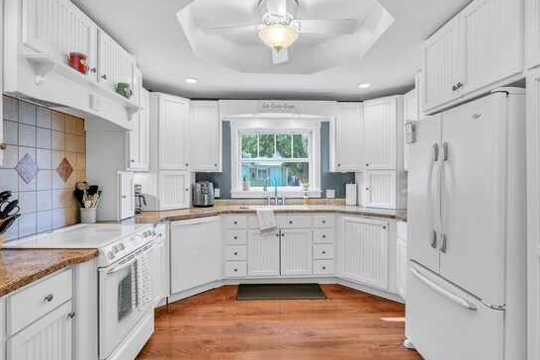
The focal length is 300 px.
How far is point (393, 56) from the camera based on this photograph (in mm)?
2630

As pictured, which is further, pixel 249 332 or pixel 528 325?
pixel 249 332

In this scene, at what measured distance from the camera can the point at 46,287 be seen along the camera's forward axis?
4.46ft

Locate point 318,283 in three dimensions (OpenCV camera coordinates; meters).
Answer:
(0.58, 1.21, 3.59)

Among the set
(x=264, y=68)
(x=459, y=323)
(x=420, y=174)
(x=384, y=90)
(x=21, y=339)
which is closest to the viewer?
(x=21, y=339)

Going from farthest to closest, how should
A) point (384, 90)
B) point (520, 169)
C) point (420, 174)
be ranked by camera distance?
point (384, 90) → point (420, 174) → point (520, 169)

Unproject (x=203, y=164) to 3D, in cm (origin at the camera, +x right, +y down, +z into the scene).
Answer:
(-81, -19, 370)

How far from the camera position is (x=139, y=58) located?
270 centimetres

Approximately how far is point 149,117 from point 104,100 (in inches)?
44.2

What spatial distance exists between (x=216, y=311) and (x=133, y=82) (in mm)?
2208

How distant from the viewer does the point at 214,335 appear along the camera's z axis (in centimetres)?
244

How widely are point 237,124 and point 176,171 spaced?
1.07 metres

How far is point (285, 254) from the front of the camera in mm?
3483

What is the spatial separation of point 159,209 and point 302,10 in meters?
2.42

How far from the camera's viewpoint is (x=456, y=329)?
172 centimetres

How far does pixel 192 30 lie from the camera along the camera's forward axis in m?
2.41

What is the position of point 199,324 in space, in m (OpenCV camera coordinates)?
(-0.60, 1.24, 2.62)

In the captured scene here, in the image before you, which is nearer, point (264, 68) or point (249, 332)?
point (249, 332)

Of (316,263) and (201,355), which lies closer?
(201,355)

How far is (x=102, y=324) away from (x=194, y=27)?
221 cm

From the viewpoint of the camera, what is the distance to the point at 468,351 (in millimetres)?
1620

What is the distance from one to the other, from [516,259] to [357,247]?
1.95 m

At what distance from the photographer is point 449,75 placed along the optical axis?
196cm
